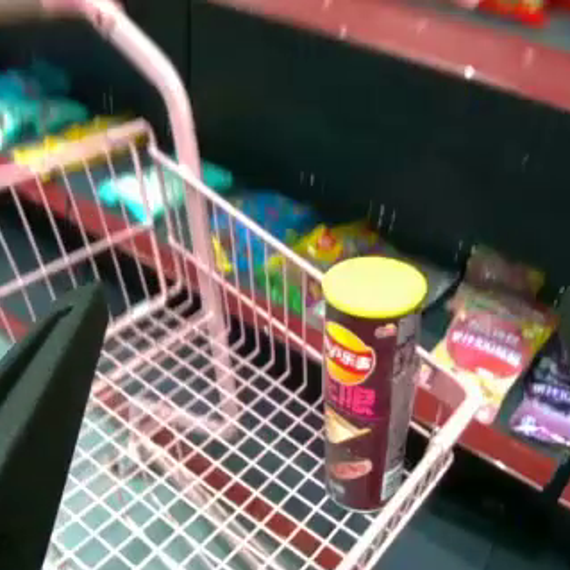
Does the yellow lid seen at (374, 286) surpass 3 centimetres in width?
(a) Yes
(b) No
(a)
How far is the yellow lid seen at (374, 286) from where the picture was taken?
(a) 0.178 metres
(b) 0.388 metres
(b)
